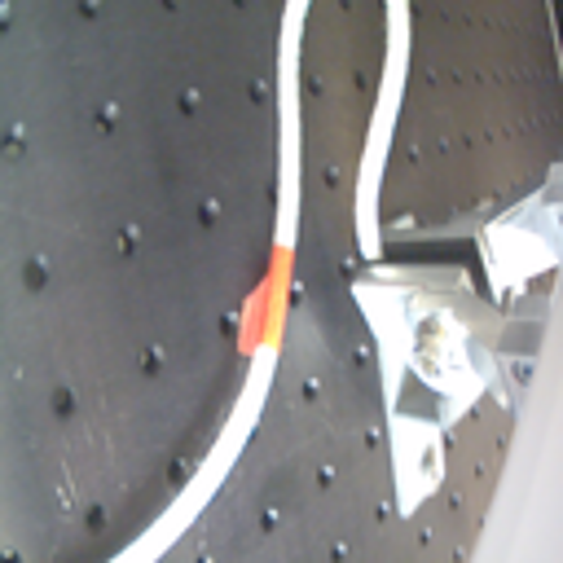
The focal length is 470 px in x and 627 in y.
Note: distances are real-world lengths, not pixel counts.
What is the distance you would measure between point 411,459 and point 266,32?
13.2 cm

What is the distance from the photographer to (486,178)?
226mm

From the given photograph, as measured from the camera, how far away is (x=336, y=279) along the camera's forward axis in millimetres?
159

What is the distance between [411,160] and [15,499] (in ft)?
0.56

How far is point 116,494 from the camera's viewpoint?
0.11 meters

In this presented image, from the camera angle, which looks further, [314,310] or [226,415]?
[314,310]

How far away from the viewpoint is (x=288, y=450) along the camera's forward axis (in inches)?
5.71

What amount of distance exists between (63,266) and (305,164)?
0.265 ft

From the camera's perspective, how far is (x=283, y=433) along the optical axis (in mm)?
144

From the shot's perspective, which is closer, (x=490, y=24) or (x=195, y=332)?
(x=195, y=332)

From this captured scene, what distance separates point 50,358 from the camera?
0.338 ft

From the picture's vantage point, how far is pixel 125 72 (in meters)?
0.12

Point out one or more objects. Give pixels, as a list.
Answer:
- cable (393, 90)

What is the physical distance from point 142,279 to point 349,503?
9.6 centimetres

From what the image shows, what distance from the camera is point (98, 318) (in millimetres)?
111

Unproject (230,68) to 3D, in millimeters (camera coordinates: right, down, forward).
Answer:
(-14, -49, 135)

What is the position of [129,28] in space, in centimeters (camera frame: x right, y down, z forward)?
(-4.0, -5.2, 11.6)

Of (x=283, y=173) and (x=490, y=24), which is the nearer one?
(x=283, y=173)
